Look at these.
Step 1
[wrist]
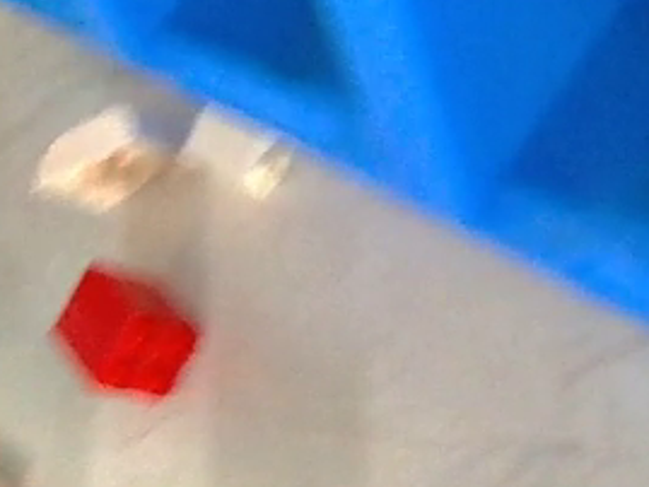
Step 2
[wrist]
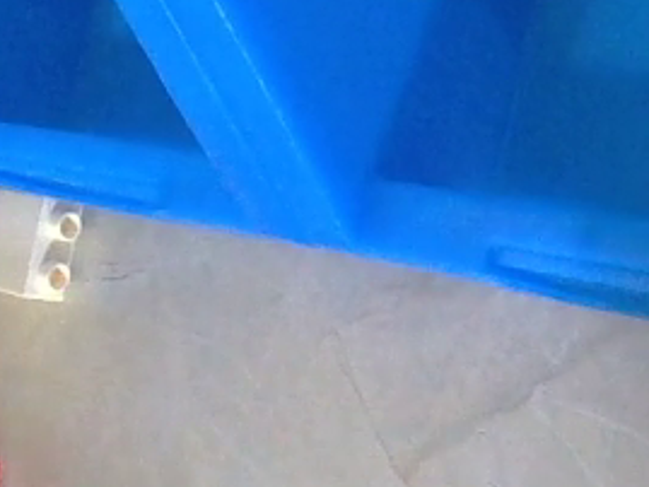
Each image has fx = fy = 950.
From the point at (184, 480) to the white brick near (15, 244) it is 9 centimetres.
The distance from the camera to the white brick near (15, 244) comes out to 30 centimetres.
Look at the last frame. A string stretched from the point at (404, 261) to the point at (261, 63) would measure 5 centimetres.
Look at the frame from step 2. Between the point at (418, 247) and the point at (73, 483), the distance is 17 centimetres.
